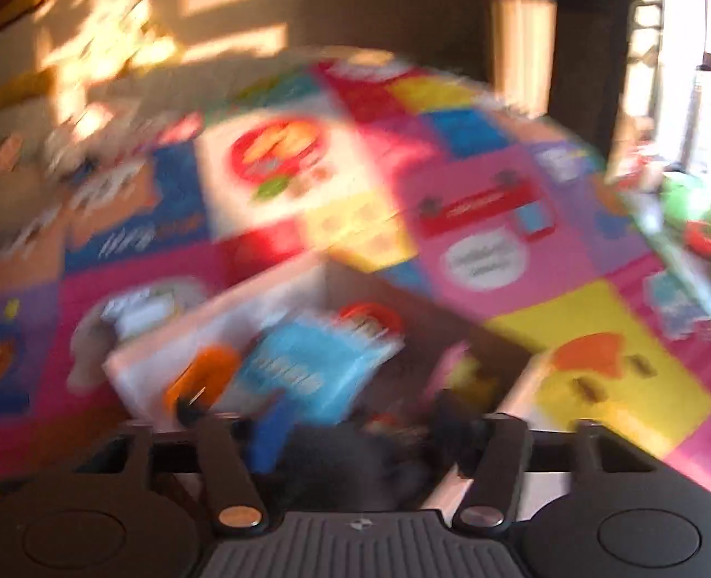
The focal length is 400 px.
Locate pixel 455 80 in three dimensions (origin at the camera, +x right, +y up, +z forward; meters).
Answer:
(0.156, 0.331, 0.578)

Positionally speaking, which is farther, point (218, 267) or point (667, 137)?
point (667, 137)

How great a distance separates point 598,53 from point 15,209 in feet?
5.47

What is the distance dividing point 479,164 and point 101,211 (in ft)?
1.52

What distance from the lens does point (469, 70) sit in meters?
1.03

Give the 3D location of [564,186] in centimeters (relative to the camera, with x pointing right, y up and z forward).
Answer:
(25.5, 12.7, 44.5)

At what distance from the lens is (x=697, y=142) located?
205.6 cm

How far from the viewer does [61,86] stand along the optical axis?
1196 mm

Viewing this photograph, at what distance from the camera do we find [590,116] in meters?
0.89

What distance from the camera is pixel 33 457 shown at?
215 millimetres

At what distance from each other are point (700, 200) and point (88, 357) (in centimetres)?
282.3

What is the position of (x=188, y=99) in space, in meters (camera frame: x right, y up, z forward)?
(-0.528, 0.599, 1.124)

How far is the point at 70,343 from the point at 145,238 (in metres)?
0.15

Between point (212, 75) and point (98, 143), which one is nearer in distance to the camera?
point (98, 143)

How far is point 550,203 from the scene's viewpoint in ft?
1.44

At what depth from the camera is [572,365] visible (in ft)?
1.01

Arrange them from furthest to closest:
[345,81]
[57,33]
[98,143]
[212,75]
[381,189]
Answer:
[57,33]
[212,75]
[98,143]
[345,81]
[381,189]

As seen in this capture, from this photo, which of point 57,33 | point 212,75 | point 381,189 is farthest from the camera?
point 57,33

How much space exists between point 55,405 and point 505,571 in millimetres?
348

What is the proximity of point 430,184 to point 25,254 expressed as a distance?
0.50 metres

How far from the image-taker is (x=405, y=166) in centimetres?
46.5

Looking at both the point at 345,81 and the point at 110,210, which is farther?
the point at 345,81

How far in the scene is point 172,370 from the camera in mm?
253
